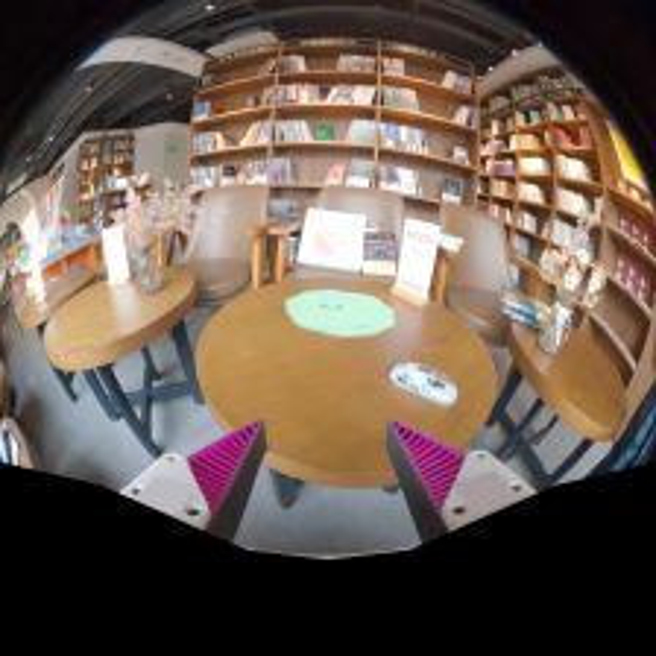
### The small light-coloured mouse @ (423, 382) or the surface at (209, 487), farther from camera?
small light-coloured mouse @ (423, 382)

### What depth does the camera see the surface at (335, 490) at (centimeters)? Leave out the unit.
71.7

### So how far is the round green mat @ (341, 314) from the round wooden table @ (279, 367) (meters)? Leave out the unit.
0.221

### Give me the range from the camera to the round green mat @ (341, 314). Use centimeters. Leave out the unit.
58.2

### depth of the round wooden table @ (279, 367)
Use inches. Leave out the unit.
16.3

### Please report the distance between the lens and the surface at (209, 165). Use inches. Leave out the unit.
78.9

